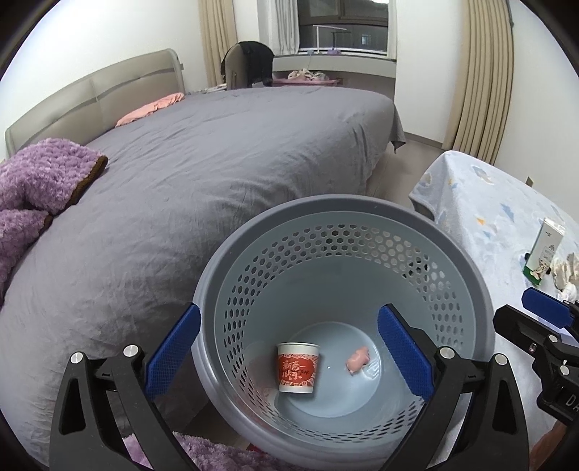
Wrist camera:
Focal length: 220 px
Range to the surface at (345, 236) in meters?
0.282 m
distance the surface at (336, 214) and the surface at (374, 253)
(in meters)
0.078 m
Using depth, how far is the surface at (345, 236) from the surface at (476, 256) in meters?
0.175 m
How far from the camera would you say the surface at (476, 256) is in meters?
0.196 m
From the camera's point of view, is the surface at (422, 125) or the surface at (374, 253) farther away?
the surface at (422, 125)
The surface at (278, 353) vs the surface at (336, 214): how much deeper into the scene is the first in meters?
0.066 m
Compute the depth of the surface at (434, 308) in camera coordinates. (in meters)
0.215 m
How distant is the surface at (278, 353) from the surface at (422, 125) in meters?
2.161 m
